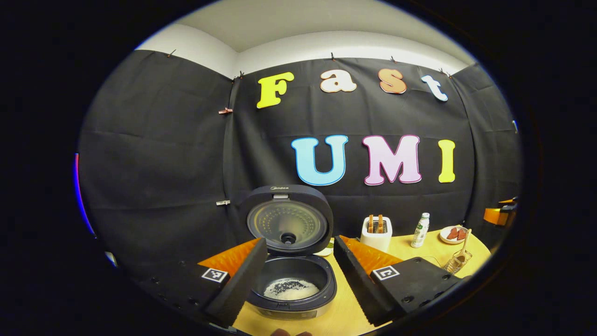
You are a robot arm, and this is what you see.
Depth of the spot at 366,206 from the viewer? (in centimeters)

about 77.2 centimeters

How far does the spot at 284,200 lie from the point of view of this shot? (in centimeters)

about 31.9 centimeters

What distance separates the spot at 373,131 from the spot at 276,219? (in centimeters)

about 73.6 centimeters

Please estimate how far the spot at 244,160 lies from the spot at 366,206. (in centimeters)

about 87.5 centimeters

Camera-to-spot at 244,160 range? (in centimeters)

about 101.2 centimeters

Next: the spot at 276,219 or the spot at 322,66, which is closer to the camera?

the spot at 276,219

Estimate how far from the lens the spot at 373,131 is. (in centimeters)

about 75.0 centimeters

